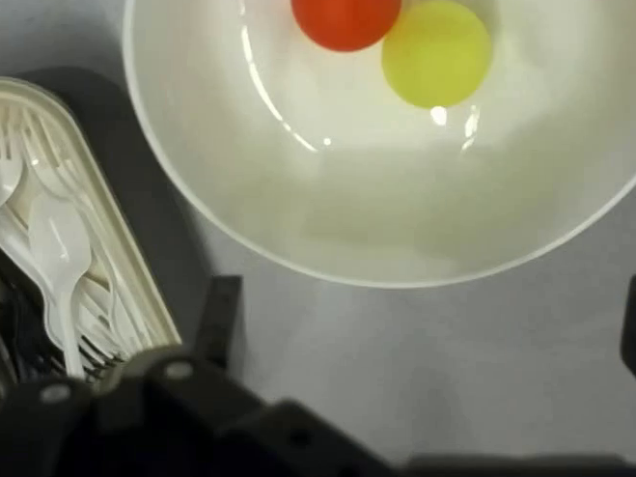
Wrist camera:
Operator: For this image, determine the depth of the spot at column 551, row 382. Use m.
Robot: 0.430 m
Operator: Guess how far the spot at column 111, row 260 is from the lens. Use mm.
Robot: 368 mm
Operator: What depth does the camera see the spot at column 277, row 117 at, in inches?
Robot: 11.6 in
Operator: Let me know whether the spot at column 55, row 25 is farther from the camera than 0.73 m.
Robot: no
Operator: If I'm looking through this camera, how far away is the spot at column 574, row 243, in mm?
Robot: 363 mm
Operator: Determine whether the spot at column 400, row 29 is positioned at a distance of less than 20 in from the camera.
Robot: yes
